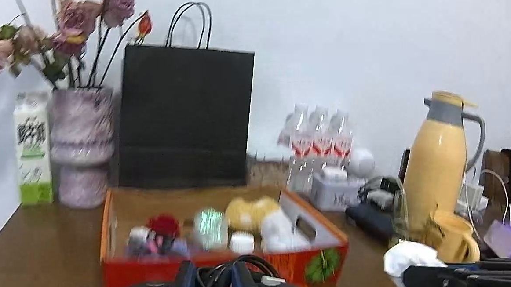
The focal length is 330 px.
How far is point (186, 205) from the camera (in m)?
0.595
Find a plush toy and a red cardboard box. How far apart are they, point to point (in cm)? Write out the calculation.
Plush toy: at (244, 216), depth ≈ 57.0 cm
Red cardboard box: at (129, 208), depth ≈ 57.1 cm
Offset across the image ≈ 20.3 cm
Depth offset = 57.1 − 57.0 = 0.1 cm
Straight-line distance = √(offset across the image² + depth offset²) = √(20.3² + 0.1²) = 20.3 cm
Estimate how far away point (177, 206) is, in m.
0.592
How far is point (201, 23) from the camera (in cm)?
66.3
